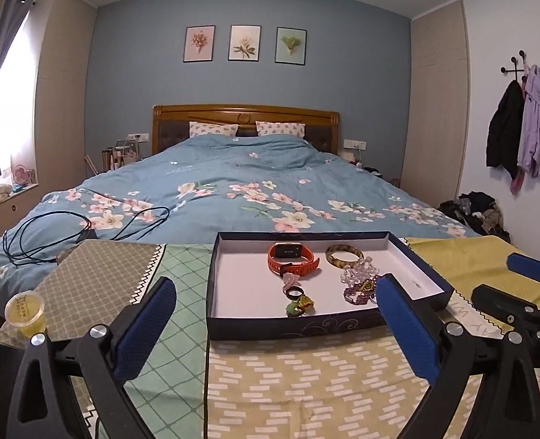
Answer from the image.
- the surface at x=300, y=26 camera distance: 193.6 centimeters
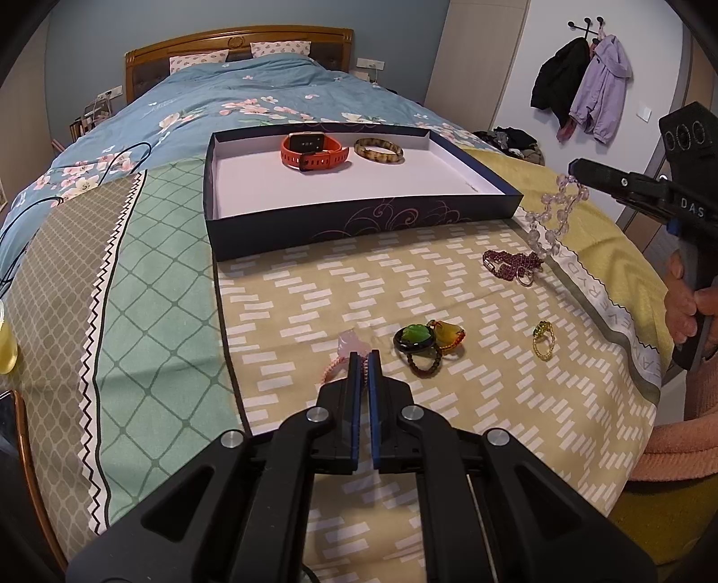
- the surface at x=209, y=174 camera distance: 18.5 centimeters
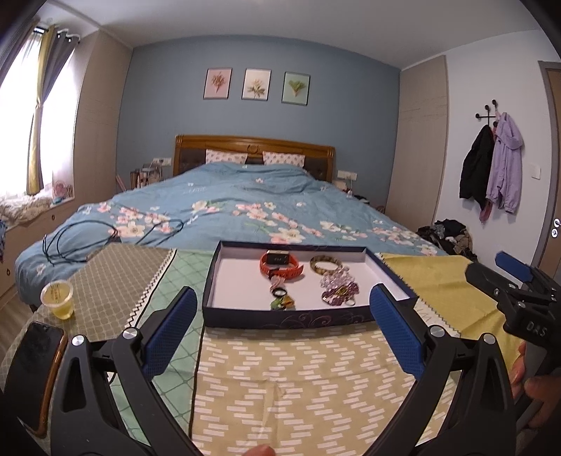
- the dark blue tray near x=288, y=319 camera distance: 23.3 centimeters
